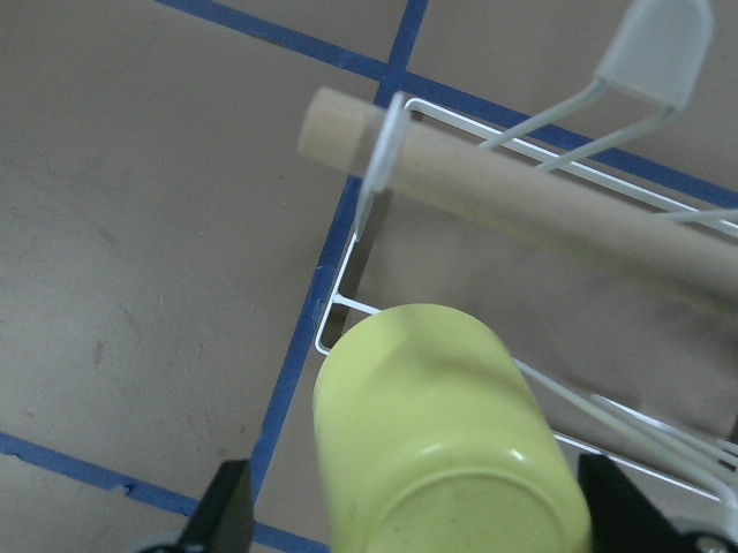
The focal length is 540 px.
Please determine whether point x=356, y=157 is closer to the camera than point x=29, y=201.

Yes

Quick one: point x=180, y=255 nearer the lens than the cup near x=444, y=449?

No

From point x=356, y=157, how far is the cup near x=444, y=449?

6.1 centimetres

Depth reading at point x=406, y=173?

9.6 centimetres

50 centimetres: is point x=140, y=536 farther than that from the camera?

No

